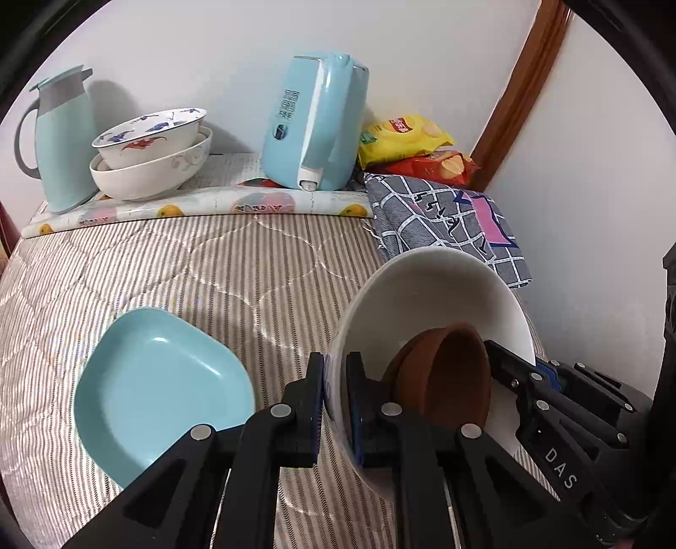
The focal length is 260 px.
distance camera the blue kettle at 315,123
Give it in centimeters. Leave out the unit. 23.2
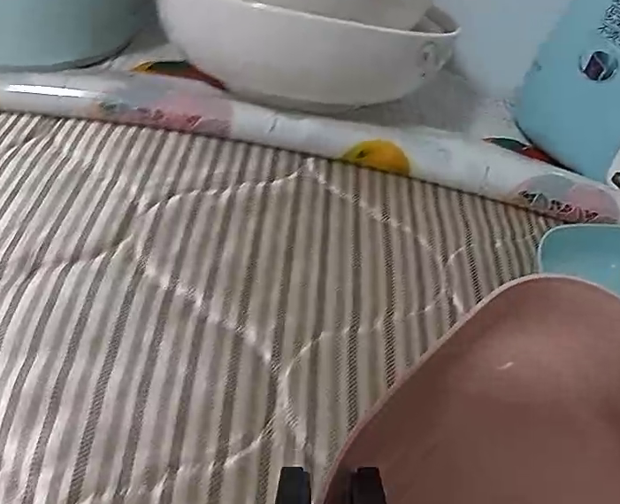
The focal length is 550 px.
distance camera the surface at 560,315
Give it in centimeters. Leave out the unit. 15.2
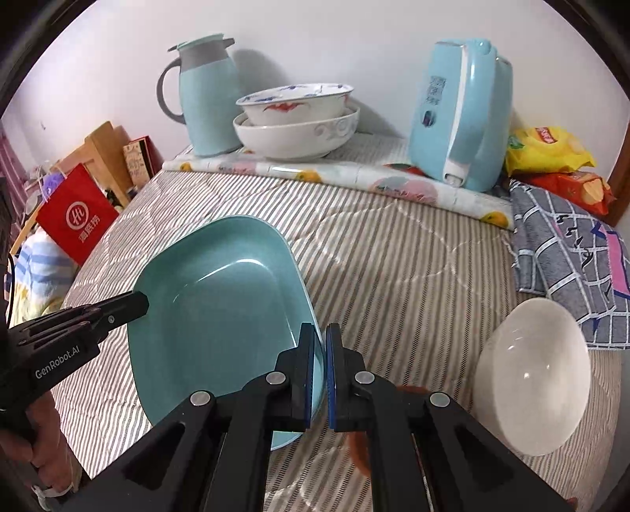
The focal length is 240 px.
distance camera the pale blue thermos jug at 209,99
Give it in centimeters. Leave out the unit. 31.0
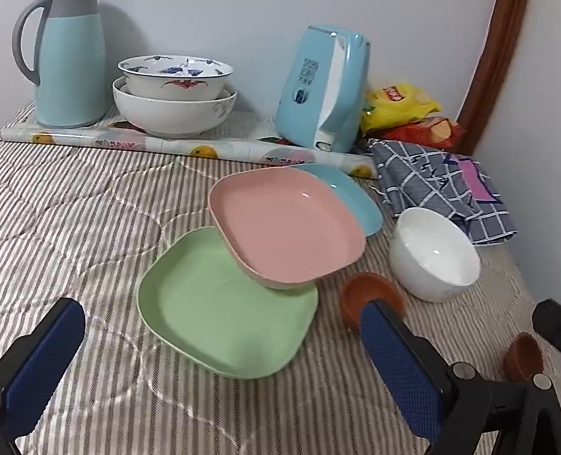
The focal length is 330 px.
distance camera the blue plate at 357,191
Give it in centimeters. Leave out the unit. 44.8
